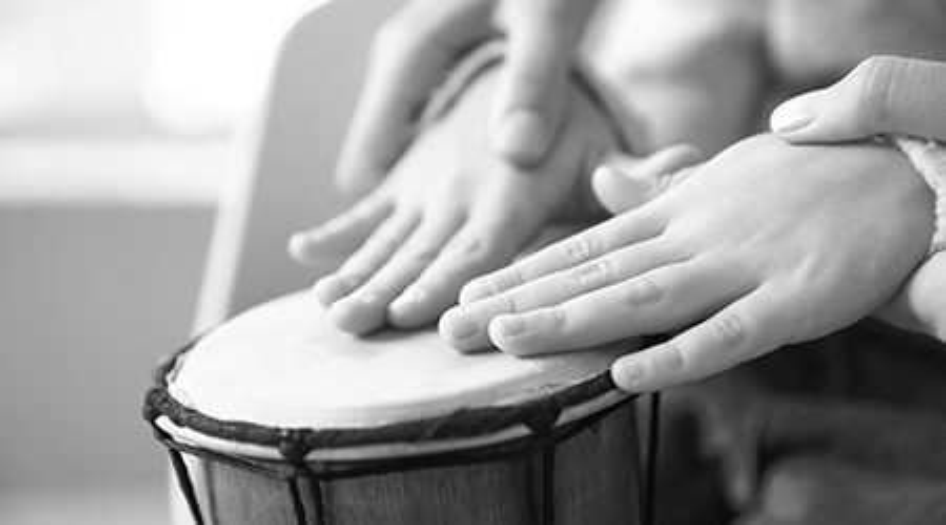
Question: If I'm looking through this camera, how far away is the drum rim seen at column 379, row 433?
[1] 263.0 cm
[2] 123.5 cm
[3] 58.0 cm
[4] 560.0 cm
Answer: 3

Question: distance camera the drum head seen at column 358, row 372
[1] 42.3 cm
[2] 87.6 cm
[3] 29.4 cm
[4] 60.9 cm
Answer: 4

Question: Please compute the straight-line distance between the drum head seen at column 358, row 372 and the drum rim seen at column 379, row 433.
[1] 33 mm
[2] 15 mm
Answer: 1

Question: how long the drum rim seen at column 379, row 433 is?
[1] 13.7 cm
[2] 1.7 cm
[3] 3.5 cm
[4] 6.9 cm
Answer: 1

